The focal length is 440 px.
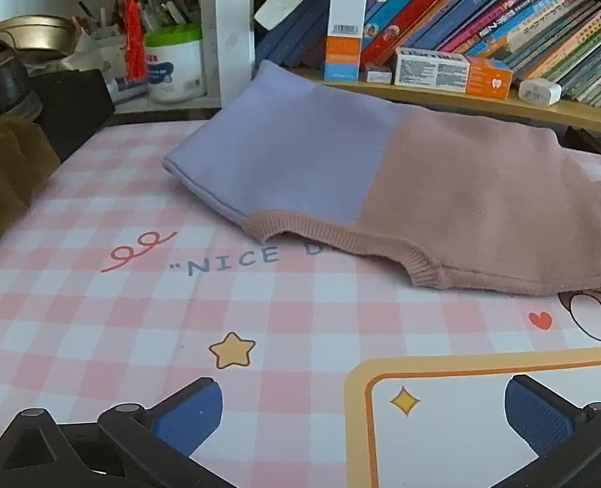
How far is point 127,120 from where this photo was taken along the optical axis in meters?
0.585

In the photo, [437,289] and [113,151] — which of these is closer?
[437,289]

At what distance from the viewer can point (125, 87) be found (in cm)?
58.8

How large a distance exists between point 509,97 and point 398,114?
207 millimetres

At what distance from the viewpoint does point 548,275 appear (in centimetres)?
25.8

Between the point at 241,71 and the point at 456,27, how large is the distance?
0.274 metres

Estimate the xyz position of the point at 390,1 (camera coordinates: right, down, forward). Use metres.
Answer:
(0.101, -0.305, 0.477)

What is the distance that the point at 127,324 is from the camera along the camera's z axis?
251mm

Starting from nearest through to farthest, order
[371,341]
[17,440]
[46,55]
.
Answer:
[17,440] < [371,341] < [46,55]

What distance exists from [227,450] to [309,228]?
163mm

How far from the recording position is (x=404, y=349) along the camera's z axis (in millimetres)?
231

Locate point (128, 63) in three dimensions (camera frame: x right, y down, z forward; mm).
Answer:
(-221, -226, 487)

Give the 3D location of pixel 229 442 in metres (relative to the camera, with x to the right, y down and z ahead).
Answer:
(-0.036, 0.092, 0.189)

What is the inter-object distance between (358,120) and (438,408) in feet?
0.896

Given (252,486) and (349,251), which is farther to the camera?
(349,251)

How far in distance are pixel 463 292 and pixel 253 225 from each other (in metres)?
0.150

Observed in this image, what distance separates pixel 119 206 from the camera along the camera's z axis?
359 mm

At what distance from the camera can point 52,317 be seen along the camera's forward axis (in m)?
0.256

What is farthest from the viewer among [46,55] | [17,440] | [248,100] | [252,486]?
[46,55]

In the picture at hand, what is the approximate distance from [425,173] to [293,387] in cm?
19.2

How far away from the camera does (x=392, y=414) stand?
0.198m

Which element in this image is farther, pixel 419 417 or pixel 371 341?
pixel 371 341

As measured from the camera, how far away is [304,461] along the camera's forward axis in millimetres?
180
